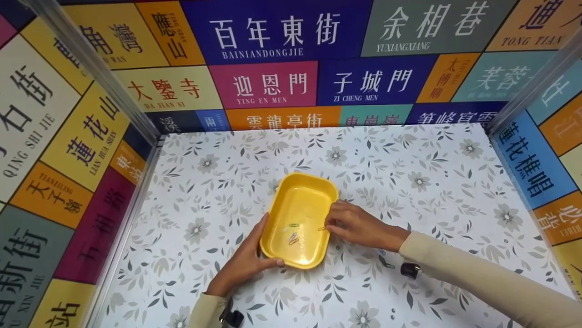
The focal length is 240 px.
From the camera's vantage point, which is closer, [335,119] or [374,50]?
[374,50]

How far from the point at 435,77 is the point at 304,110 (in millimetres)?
386

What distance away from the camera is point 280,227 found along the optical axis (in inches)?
26.10

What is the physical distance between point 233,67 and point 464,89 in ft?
2.24

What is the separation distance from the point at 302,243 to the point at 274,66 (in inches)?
19.25

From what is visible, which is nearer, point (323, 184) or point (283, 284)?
point (283, 284)

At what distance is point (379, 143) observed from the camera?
80.1 cm

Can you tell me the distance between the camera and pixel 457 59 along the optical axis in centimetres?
63.2

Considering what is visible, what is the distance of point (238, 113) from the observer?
0.83 m

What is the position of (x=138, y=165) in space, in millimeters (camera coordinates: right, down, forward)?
(-521, -8, 851)

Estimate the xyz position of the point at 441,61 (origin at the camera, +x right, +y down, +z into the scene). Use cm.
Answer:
(41.5, -28.2, 63.8)

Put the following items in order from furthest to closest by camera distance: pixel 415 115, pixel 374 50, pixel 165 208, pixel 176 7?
1. pixel 415 115
2. pixel 165 208
3. pixel 374 50
4. pixel 176 7

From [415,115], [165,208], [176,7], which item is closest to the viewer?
[176,7]

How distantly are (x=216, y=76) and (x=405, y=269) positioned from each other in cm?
68.2

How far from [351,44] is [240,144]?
1.504ft

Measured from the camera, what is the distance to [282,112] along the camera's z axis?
81.7 centimetres

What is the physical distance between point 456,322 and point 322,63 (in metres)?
0.69

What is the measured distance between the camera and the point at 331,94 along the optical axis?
0.74 m

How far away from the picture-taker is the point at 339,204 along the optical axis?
56.6cm

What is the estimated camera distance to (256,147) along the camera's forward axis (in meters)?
0.82

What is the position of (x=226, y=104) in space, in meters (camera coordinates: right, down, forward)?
(-0.194, -0.209, 0.792)

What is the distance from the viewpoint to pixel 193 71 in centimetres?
68.7

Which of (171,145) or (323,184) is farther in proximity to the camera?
(171,145)
